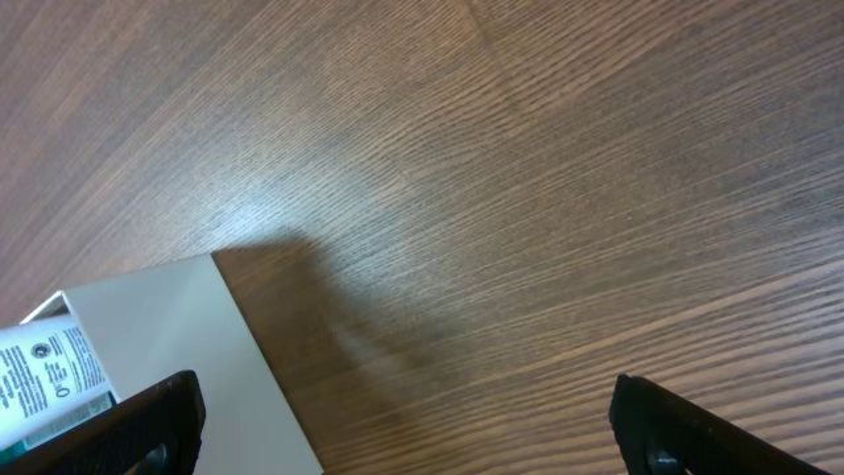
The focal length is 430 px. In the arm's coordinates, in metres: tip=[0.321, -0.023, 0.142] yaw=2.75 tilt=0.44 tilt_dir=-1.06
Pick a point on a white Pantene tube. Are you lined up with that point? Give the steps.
White Pantene tube: pixel (50, 374)
Going straight down, the gripper lands at: (515, 257)
Gap right in the image ≈ -0.228 m
Gap up in the image ≈ -0.063 m
Image right, in the arm's axes = (cos(yaw), sin(yaw)) = (cos(2.75), sin(2.75)) = (-0.924, 0.382)
Image up, in the arm's axes = (-sin(yaw), cos(yaw)) = (-0.382, -0.924)
Move = gap right × image right + gap up × image up = -0.228 × (-0.924, 0.382) + (-0.063) × (-0.382, -0.924) = (0.235, -0.029) m
Goal = tip + move = (0.321, -0.023) + (0.235, -0.029) = (0.556, -0.052) m
Distance to move = √(0.235² + (-0.029)²) = 0.237 m
Lined up (within 0.02 m)? 0.237 ≥ 0.02, so no
